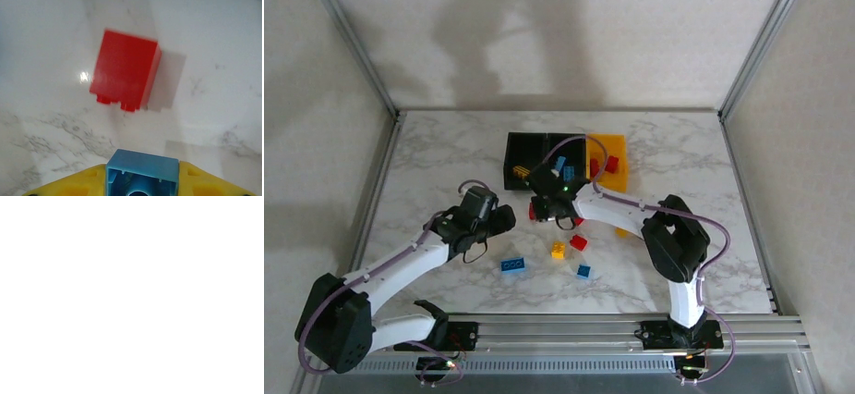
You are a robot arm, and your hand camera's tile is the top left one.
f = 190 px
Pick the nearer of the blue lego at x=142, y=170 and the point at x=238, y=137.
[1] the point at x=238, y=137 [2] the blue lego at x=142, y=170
2
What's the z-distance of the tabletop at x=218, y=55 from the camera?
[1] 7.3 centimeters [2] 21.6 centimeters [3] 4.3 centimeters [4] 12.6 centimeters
4
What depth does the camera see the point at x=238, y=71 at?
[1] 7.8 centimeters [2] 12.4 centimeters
2
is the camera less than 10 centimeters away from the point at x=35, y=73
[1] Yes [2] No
2
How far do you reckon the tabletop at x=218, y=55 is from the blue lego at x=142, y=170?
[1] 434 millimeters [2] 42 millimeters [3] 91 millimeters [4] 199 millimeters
3
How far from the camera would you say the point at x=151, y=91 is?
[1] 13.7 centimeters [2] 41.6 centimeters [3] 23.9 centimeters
1
